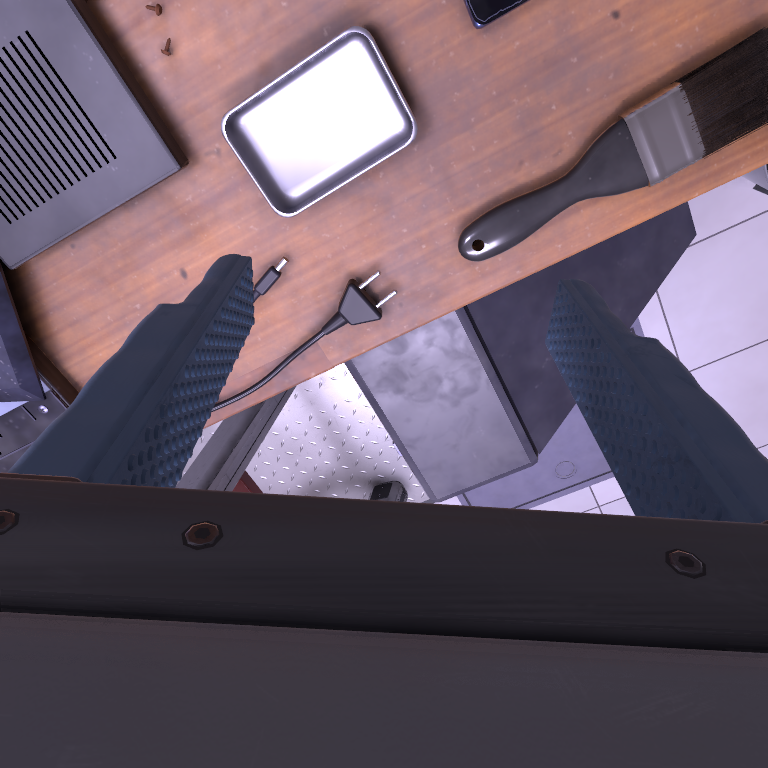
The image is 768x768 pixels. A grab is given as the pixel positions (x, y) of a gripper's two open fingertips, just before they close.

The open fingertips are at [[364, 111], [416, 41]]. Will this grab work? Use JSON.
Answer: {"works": true}

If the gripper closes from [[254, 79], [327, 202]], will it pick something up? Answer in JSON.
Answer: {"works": true}

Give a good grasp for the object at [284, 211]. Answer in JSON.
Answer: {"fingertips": [[281, 57], [357, 186]]}

